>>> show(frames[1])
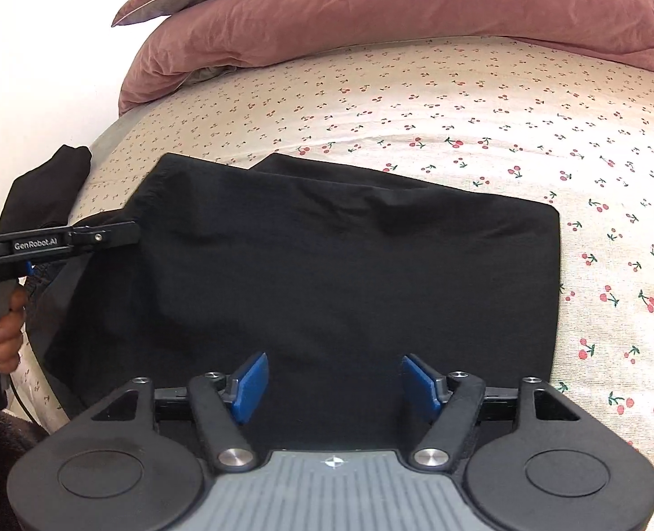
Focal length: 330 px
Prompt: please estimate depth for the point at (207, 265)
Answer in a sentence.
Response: That's 21.6 cm.

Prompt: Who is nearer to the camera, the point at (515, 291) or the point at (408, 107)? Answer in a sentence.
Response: The nearer one is the point at (515, 291).

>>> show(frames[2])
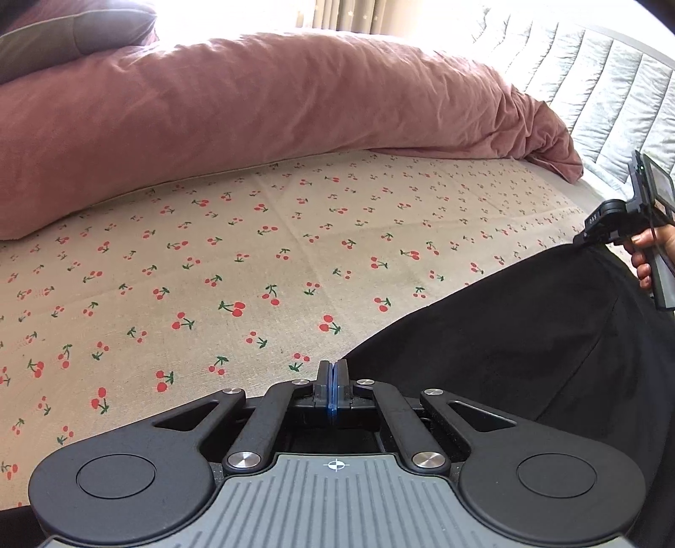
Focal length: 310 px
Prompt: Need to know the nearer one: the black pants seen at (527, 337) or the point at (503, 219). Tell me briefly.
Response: The black pants seen at (527, 337).

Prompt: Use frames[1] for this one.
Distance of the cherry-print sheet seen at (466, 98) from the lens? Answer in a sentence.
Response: The cherry-print sheet seen at (466, 98) sits about 33.1 cm away.

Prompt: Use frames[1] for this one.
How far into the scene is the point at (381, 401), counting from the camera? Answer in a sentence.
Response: The depth is 14.8 cm.

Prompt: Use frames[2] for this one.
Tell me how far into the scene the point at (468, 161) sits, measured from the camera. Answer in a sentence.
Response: I'd say 52.0 cm.

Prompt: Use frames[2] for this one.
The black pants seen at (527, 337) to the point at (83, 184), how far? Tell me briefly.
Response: About 41.3 cm apart.

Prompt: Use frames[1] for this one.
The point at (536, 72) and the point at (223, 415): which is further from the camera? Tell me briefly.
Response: Looks like the point at (536, 72).

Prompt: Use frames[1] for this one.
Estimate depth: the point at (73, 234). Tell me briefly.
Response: Roughly 21.9 cm from the viewpoint.

